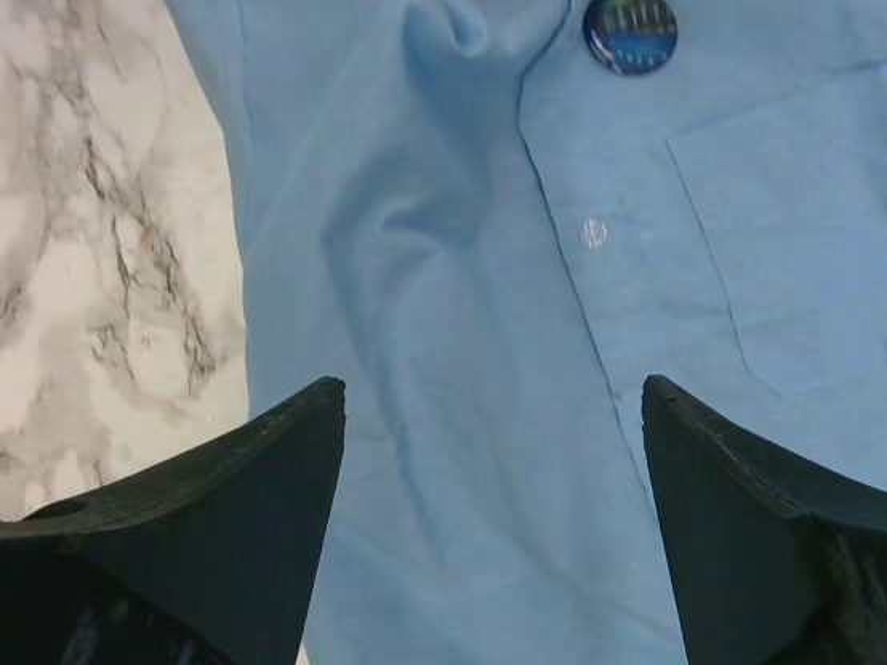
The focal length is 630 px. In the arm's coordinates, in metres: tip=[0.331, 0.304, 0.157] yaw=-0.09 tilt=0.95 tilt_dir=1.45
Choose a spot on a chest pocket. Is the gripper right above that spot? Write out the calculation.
Chest pocket: at (833, 226)
Going straight down, the gripper lands at: (489, 378)
Error right in the picture ≈ 0.147 m
Error up in the picture ≈ 0.062 m
Picture right, in the arm's axes = (cos(yaw), sin(yaw)) = (cos(-0.09), sin(-0.09)) = (0.996, -0.090)
Picture up, in the arm's axes = (-sin(yaw), cos(yaw)) = (0.090, 0.996)
Move = error right · picture right + error up · picture up = 0.147 · (0.996, -0.090) + 0.062 · (0.090, 0.996) = (0.152, 0.049) m
Goal = tip + move = (0.331, 0.304) + (0.152, 0.049) = (0.483, 0.353) m
Distance to move = √(0.152² + 0.049²) = 0.160 m
Lined up (within 0.02 m)? 0.160 ≥ 0.02, so no
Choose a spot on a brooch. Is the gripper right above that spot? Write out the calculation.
Brooch: at (630, 28)
Going straight down, the gripper lands at: (489, 378)
Error right in the picture ≈ 0.064 m
Error up in the picture ≈ 0.155 m
Picture right, in the arm's axes = (cos(yaw), sin(yaw)) = (cos(-0.09), sin(-0.09)) = (0.996, -0.090)
Picture up, in the arm's axes = (-sin(yaw), cos(yaw)) = (0.090, 0.996)
Move = error right · picture right + error up · picture up = 0.064 · (0.996, -0.090) + 0.155 · (0.090, 0.996) = (0.078, 0.149) m
Goal = tip + move = (0.331, 0.304) + (0.078, 0.149) = (0.409, 0.453) m
Distance to move = √(0.078² + 0.149²) = 0.168 m
Lined up (within 0.02 m)? 0.168 ≥ 0.02, so no
